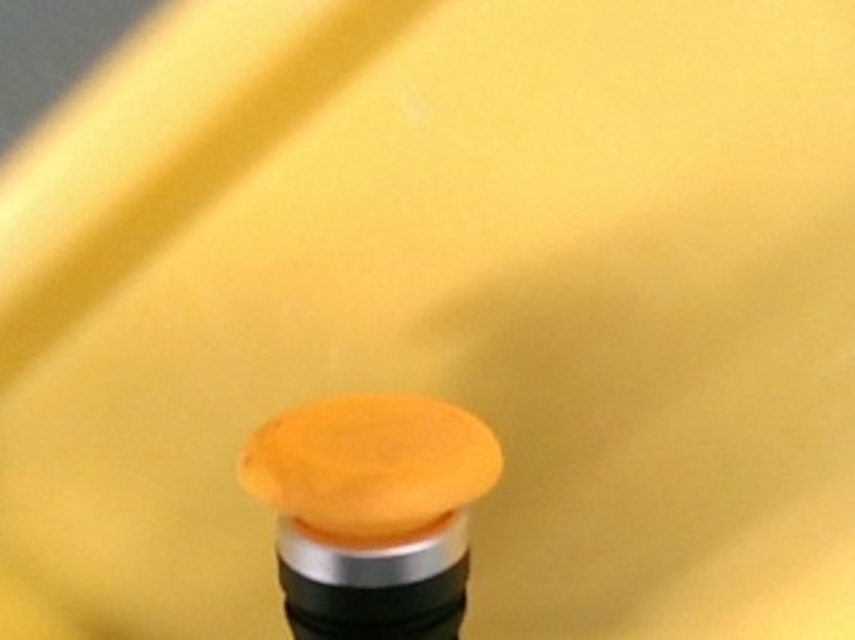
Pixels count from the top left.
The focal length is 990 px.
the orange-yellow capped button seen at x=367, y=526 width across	0.038m
